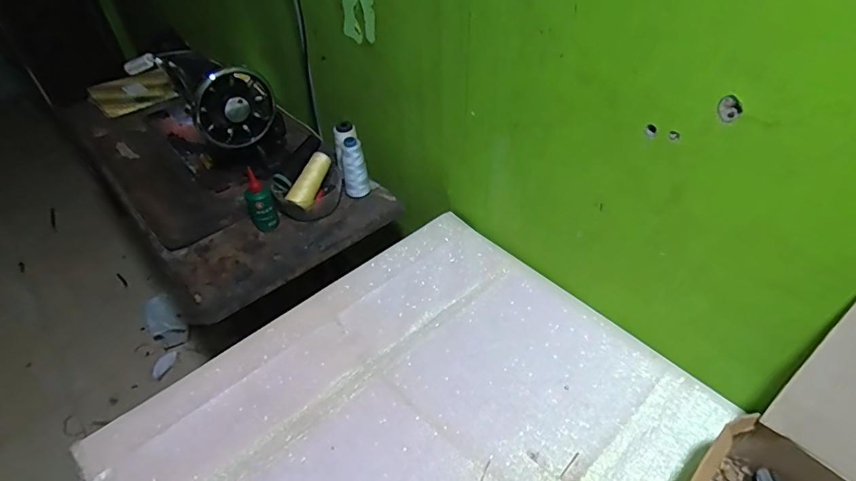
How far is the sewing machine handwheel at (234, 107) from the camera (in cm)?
82.1
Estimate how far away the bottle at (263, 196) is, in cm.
81.6
